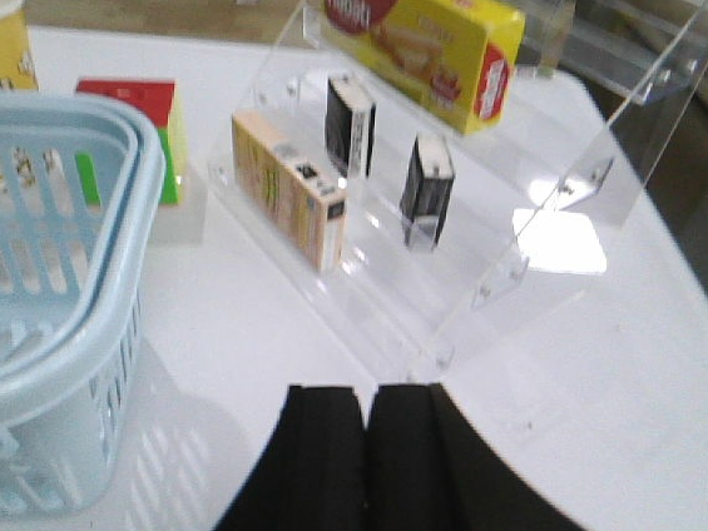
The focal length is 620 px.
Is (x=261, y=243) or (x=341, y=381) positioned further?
(x=261, y=243)

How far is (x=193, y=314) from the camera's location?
1.666 ft

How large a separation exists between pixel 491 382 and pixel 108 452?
0.282m

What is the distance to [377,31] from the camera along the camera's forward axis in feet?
1.644

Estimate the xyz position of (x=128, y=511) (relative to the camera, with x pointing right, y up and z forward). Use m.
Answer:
(-0.141, -0.154, 0.390)

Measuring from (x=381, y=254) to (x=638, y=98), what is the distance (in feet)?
0.864

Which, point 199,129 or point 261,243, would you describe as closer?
point 261,243

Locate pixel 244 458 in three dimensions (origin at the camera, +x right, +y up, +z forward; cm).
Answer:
(-7.4, -13.2, 42.3)

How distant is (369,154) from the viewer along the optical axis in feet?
1.707

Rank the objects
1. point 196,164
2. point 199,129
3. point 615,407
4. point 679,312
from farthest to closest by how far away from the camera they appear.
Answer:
point 199,129 > point 196,164 > point 679,312 > point 615,407

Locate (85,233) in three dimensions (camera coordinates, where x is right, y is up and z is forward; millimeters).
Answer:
(-187, 22, 433)

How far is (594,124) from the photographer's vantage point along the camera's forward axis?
0.799 metres

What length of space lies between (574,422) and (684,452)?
0.264 feet

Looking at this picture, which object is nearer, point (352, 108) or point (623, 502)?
point (623, 502)

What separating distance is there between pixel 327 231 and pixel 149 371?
0.178m

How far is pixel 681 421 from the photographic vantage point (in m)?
0.480

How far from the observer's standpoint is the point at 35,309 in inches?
18.77

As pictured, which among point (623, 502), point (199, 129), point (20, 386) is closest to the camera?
point (20, 386)

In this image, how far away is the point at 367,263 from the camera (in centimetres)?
57.0

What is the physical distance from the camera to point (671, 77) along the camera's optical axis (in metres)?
0.389

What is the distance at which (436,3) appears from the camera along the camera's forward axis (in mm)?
437

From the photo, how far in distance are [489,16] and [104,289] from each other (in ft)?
1.003

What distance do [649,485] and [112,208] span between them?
1.308 feet
